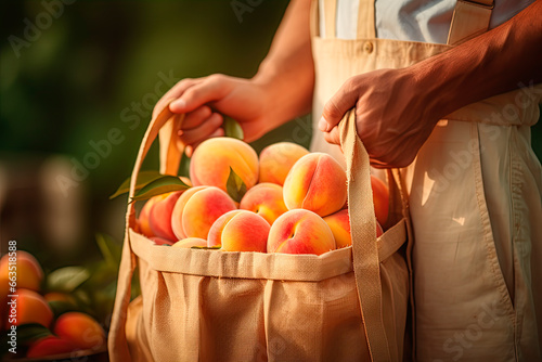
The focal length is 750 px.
**Question:** please estimate depth for the green leaf seen at (x=159, y=188)
Give it in inches.
**Answer:** ~30.7 in

**Question:** What's the peach seen at (x=221, y=162)'s width (inches)?
**Answer:** ~2.9 in

**Question:** How far from the camera would you say the peach seen at (x=221, y=162) is (inches)?
**Answer:** ~31.6 in

